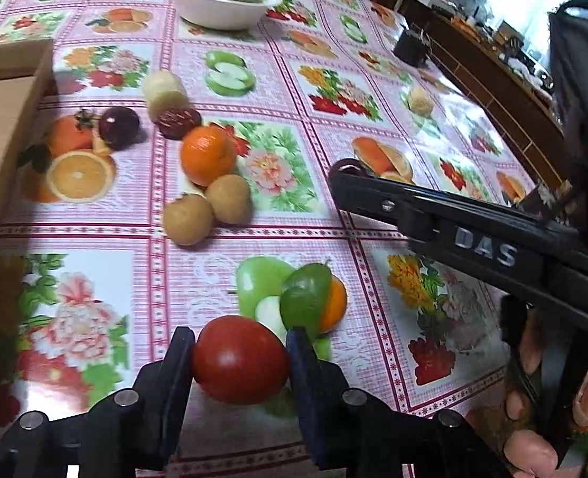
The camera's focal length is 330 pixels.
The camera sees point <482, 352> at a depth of 20.2cm.
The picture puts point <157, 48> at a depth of 26.9cm.
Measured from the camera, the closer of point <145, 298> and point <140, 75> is point <145, 298>.
